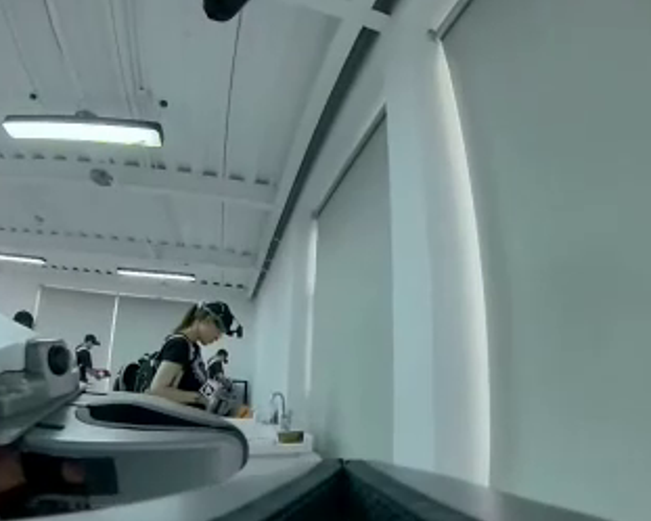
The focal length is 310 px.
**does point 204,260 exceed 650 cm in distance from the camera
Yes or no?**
No

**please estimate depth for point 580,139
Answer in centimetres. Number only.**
54.2

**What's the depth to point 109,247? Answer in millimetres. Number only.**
3752

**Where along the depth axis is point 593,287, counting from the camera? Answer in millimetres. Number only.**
484

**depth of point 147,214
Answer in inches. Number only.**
128.1

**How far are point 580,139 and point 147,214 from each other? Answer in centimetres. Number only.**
368.2

